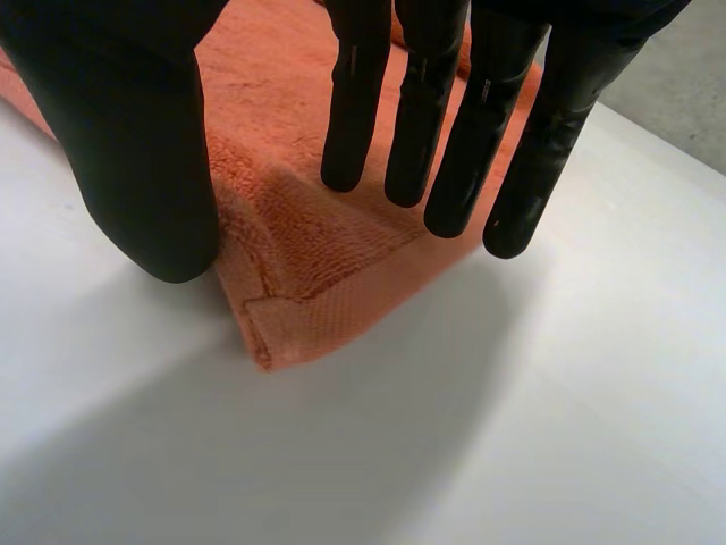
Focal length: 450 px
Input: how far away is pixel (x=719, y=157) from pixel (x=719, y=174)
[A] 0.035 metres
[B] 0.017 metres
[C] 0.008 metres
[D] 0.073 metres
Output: A
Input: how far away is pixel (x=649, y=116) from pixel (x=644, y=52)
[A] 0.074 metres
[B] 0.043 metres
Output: A
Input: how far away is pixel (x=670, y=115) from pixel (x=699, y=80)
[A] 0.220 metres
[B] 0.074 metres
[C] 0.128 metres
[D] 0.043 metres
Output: D
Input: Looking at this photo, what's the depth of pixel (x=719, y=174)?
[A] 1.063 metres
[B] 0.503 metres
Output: B
